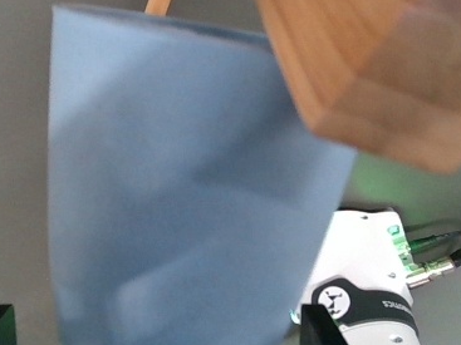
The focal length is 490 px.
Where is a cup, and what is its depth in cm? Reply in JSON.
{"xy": [177, 261], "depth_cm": 10.5}
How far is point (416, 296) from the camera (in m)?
0.737
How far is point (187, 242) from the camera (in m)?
0.103
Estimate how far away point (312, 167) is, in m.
0.098
